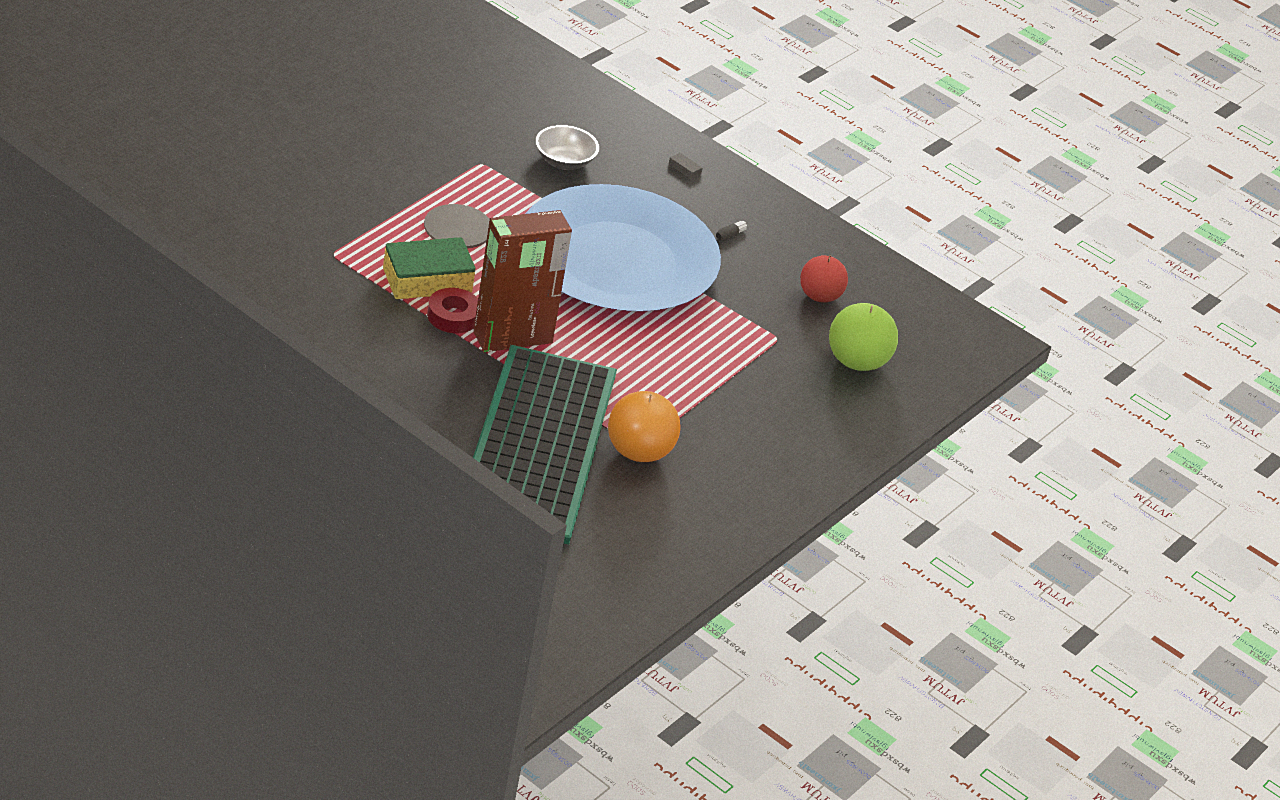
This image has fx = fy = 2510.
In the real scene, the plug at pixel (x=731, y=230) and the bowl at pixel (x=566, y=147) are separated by 0.3 m, point to point.
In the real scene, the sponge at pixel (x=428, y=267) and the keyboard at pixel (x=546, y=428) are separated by 0.3 m, point to point.
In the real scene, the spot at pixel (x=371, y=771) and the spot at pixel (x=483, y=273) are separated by 0.6 m, point to point.
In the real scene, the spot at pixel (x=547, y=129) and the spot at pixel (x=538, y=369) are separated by 0.5 m, point to point.
